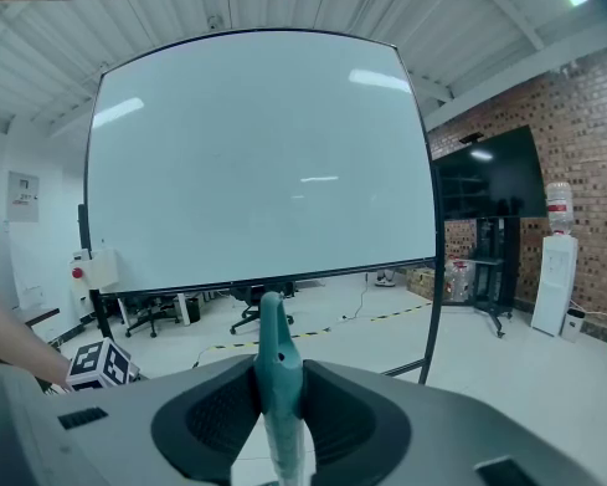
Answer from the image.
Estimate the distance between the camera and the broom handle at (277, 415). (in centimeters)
8.0
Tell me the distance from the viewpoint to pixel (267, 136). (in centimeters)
47.8
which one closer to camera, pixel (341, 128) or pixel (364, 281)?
pixel (341, 128)
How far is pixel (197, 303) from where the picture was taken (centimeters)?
200.2
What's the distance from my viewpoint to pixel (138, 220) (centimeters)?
41.7
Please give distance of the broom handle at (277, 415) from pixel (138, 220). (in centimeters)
58.7
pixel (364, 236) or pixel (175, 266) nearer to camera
pixel (175, 266)
